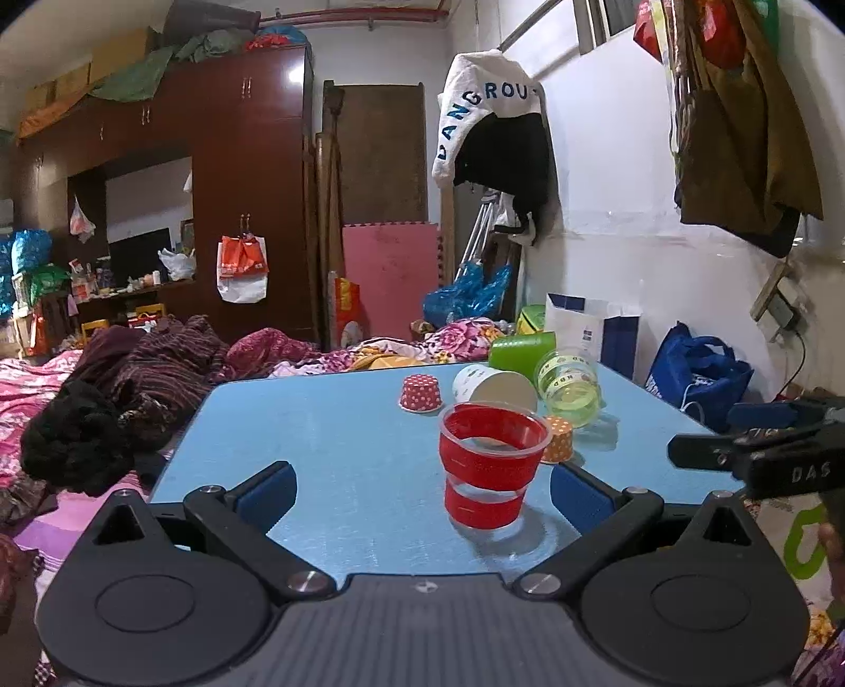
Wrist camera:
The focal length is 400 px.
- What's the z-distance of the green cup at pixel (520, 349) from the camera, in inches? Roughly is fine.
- Roughly 19 inches from the viewpoint.
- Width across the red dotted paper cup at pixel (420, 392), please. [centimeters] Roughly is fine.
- Somewhere near 4 centimeters.
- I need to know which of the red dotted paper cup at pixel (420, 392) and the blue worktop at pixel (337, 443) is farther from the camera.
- Probably the red dotted paper cup.
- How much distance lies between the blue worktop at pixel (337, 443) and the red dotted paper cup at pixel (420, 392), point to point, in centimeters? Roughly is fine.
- Best guess: 11 centimeters.
